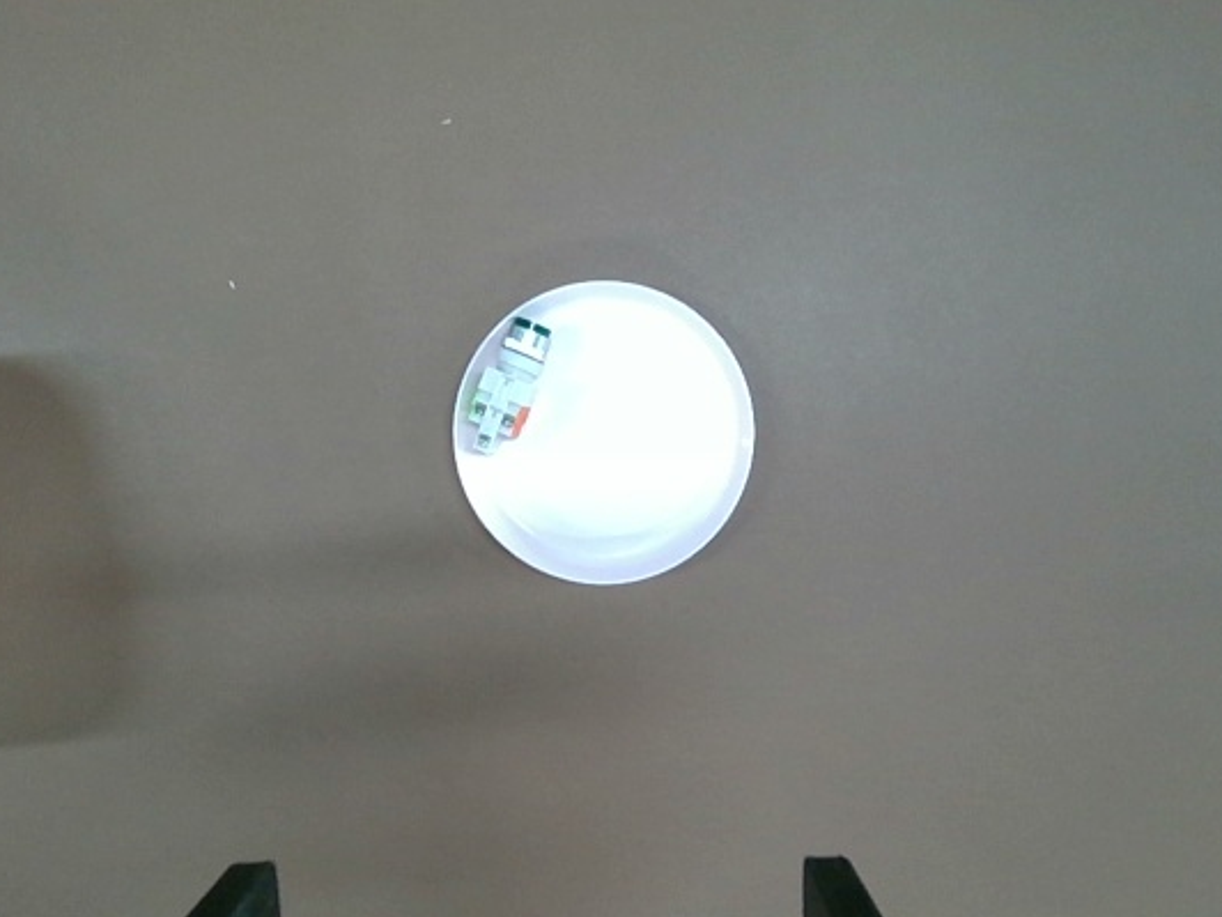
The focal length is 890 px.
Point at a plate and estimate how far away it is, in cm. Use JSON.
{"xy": [623, 474], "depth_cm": 56.5}
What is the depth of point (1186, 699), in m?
0.578
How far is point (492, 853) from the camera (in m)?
0.609
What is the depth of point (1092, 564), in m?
0.567
